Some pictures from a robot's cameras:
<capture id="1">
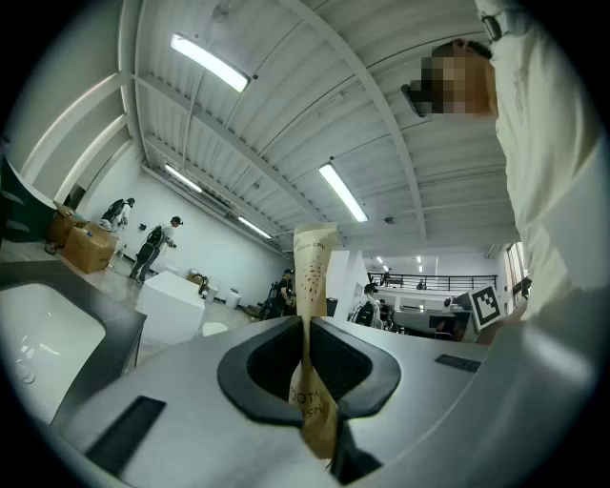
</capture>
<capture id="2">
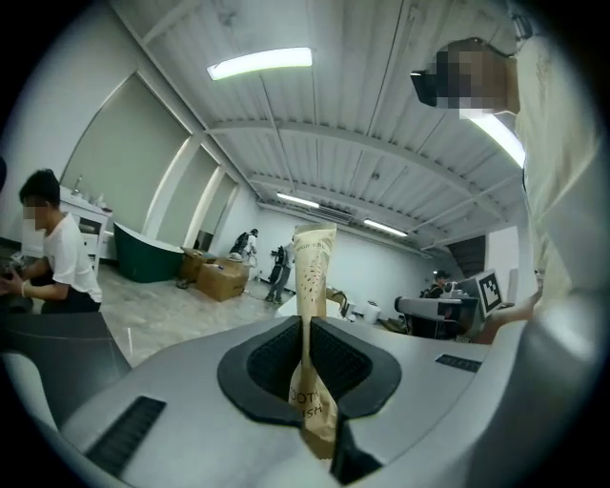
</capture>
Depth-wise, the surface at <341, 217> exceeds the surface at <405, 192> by 6.2 ft.
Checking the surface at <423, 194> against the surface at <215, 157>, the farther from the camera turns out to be the surface at <215, 157>.
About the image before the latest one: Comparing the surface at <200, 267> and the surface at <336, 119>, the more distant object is the surface at <200, 267>.
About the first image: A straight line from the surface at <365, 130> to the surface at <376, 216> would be 5.6 ft long.
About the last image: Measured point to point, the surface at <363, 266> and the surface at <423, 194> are 9.8 ft apart.
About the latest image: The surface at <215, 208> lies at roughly 11.6 ft from the camera.
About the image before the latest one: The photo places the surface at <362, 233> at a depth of 11.3 ft.
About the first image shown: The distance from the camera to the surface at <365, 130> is 4.5 ft.
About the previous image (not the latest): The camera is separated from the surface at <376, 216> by 8.9 ft.
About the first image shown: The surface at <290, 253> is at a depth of 20.0 ft.
